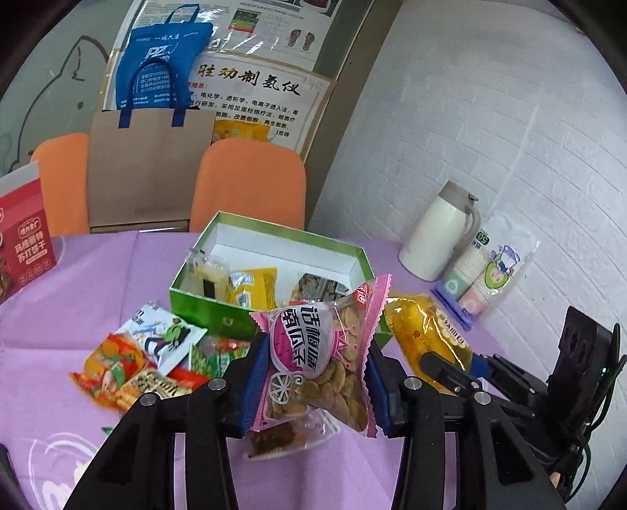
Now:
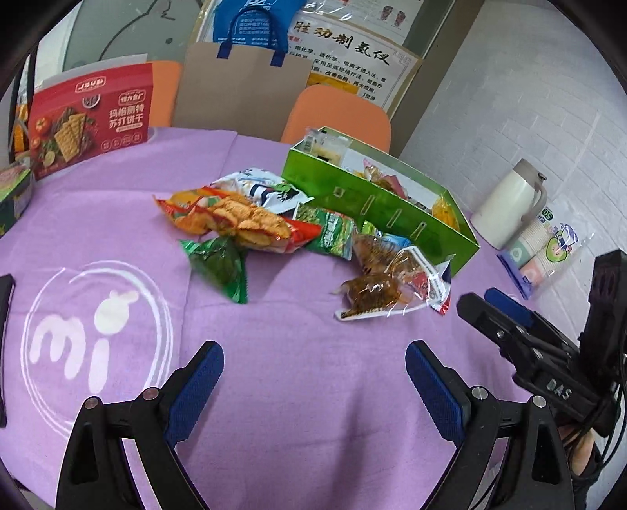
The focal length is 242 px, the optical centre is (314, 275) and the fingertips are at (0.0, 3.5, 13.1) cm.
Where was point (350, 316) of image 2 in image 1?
[256, 456]
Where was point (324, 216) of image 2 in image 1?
[215, 361]
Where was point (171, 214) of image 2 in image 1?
[89, 390]
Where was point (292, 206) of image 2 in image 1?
[186, 352]
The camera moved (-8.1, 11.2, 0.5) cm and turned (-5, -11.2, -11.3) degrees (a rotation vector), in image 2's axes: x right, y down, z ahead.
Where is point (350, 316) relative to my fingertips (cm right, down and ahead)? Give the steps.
In image 1: (256, 456)
Lens distortion: too large to triangulate
Depth ≈ 19.9 cm
Right of the camera = (x − centre x) × depth / focal length = (350 − 314) × 19.9 / 242 = 3.0 cm
Down from the camera = (y − centre y) × depth / focal length = (316 − 275) × 19.9 / 242 = 3.4 cm
From the fingertips = (right, down, depth) − fingertips = (3.0, 3.4, 19.9) − (0.0, 3.5, 13.1) = (3.0, -0.1, 6.8) cm
Between the fingers? no
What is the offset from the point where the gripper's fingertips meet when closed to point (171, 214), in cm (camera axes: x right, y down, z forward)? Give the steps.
In image 1: (89, 390)
Lens distortion: too large to triangulate
Depth ≈ 18.5 cm
Right of the camera ≈ -12.9 cm
Down from the camera ≈ -5.5 cm
From the fingertips = (right, down, depth) − fingertips = (-12.9, -5.5, 18.5) − (0.0, 3.5, 13.1) = (-12.9, -9.0, 5.4) cm
Between the fingers? no
